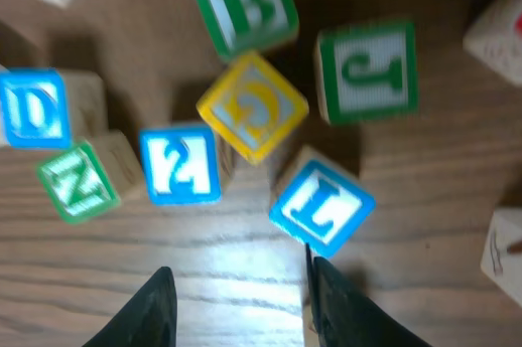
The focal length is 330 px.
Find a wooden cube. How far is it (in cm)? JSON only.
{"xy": [253, 108], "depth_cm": 11.9}
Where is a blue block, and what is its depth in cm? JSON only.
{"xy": [177, 147], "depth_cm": 12.6}
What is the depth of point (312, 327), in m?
0.150
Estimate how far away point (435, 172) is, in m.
0.142
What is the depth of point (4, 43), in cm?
16.0
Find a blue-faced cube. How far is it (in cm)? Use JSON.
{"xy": [322, 205], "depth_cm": 12.3}
